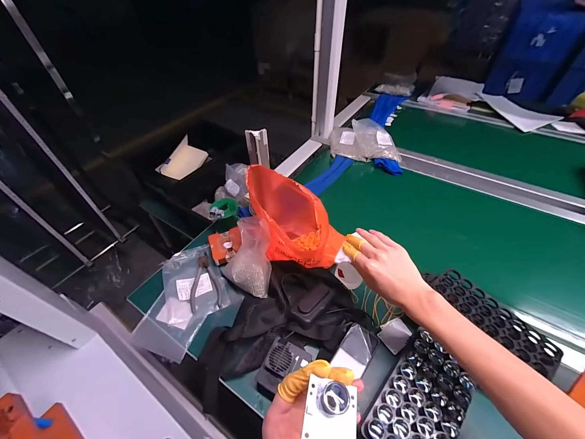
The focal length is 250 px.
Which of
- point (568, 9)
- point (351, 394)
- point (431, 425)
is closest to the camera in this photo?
point (351, 394)

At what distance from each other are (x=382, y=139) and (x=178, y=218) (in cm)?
87.5

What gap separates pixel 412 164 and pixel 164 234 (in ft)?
3.877

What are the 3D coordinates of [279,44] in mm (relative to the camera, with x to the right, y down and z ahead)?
(-120, -1565, 2232)

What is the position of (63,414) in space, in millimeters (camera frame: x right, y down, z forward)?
(-350, 298, 381)

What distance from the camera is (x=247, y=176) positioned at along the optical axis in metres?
0.499

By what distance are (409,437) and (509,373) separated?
15.5cm

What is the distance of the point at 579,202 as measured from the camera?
0.711 meters

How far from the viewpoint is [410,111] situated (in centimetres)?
119.5

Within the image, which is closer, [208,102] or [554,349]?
[554,349]

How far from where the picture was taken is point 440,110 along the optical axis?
1137 mm

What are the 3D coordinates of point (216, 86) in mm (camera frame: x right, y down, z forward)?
(-527, -929, 1739)

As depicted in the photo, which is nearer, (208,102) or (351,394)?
(351,394)

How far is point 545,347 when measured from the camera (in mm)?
404

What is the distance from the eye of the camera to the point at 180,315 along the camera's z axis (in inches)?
19.67

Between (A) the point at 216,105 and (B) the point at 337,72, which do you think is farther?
(A) the point at 216,105

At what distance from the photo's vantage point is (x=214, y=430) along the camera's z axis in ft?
1.756

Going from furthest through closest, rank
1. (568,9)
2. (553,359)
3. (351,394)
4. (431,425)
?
(568,9) > (553,359) > (431,425) > (351,394)

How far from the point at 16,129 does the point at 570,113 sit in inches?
82.41

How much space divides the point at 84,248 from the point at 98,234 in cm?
10.3

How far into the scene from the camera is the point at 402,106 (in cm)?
118.3

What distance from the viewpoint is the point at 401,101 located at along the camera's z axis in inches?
46.26

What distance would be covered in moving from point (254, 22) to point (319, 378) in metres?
2.704
